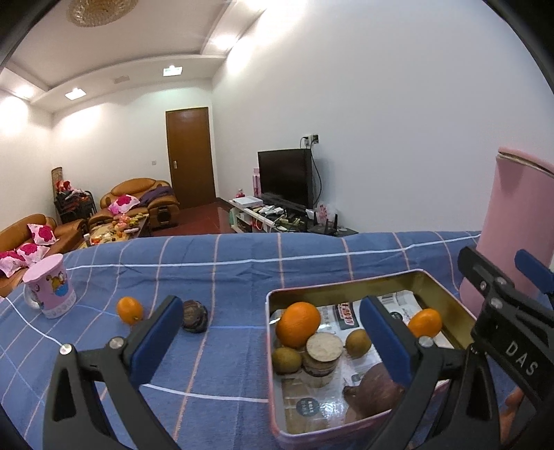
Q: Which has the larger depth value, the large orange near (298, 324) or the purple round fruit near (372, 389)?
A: the large orange
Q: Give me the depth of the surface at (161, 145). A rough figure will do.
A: around 11 feet
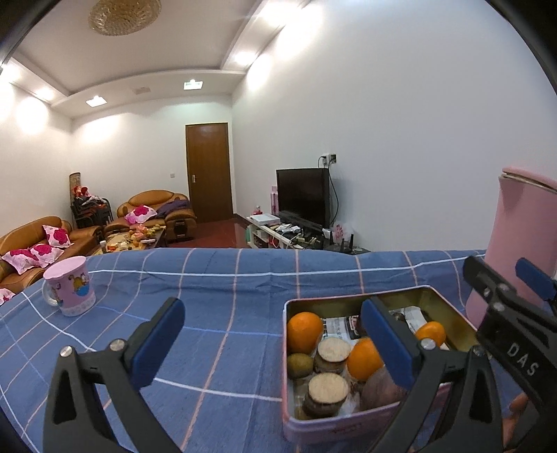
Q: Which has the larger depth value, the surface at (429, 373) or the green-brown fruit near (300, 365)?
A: the green-brown fruit near (300, 365)
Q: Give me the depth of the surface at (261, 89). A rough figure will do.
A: around 8 feet
